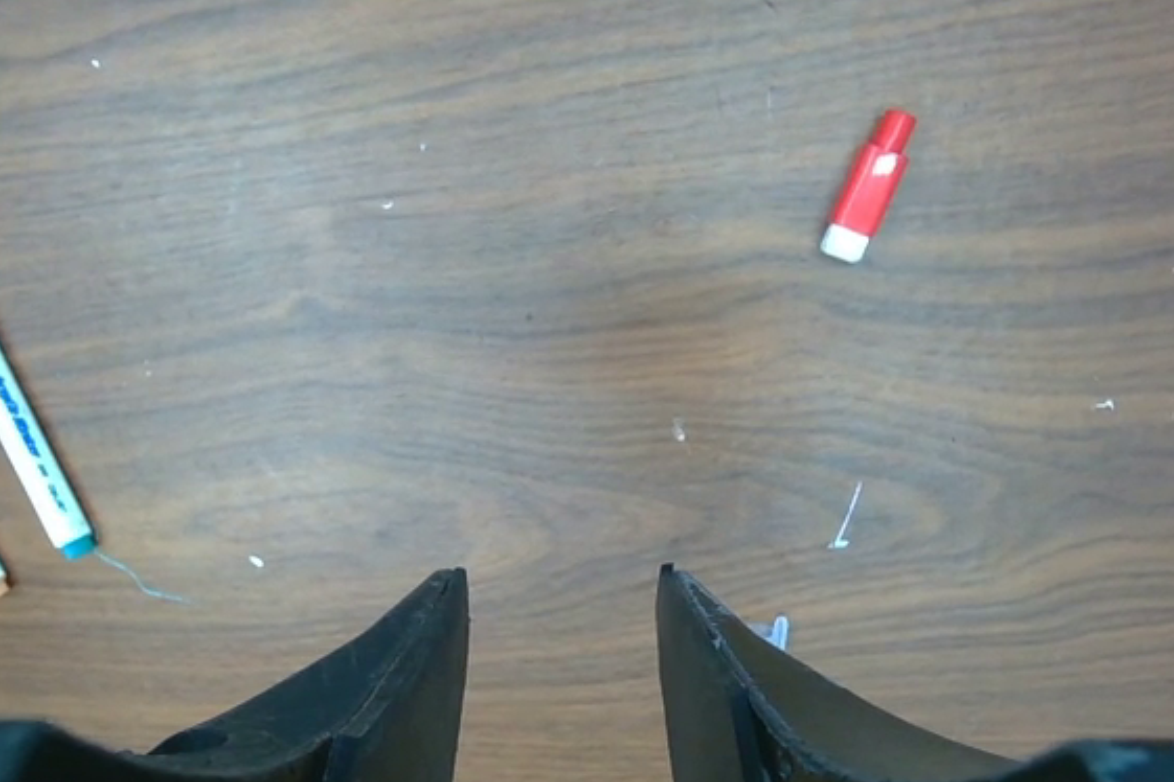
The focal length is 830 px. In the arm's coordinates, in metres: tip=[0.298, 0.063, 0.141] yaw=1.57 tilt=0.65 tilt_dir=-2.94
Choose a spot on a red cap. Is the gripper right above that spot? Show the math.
Red cap: at (894, 130)
Where the gripper would land: (624, 444)
Offset right in the picture ≈ 0.075 m
Offset up in the picture ≈ 0.094 m
Picture right, in the arm's axes = (cos(yaw), sin(yaw)) = (cos(1.57), sin(1.57)) = (0.001, 1.000)
Picture up, in the arm's axes = (-sin(yaw), cos(yaw)) = (-1.000, 0.001)
Move = offset right * picture right + offset up * picture up = 0.075 * (0.001, 1.000) + 0.094 * (-1.000, 0.001) = (-0.094, 0.075) m
Target = tip + move = (0.298, 0.063) + (-0.094, 0.075) = (0.204, 0.138) m
Distance to move = sqrt((-0.094)^2 + 0.075^2) = 0.120 m
Lined up (within 0.02 m)? 0.120 >= 0.02, so no
